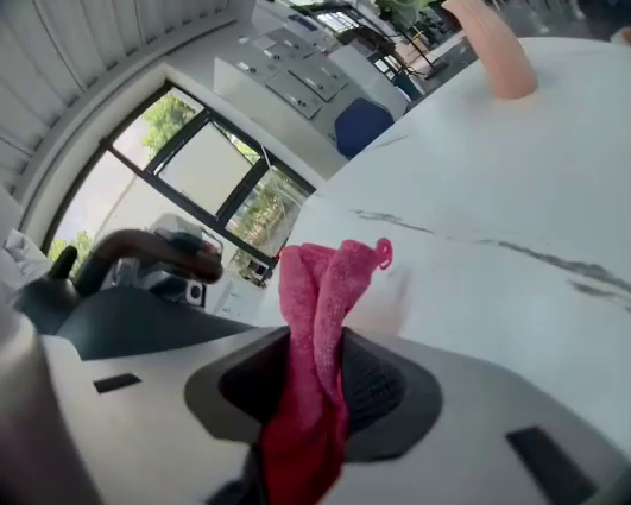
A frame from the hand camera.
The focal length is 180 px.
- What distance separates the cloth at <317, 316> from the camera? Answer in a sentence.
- I'd estimate 0.093 metres.
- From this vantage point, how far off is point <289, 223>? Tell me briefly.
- Around 2.025 metres.
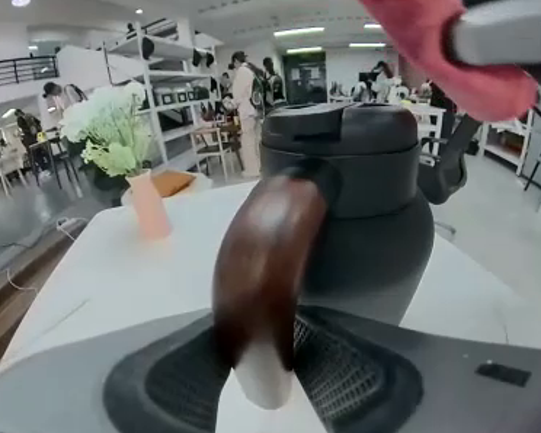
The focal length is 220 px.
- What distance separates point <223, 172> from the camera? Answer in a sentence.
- I'd estimate 2.929 metres.
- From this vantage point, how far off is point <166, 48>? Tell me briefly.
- Around 2.173 metres.
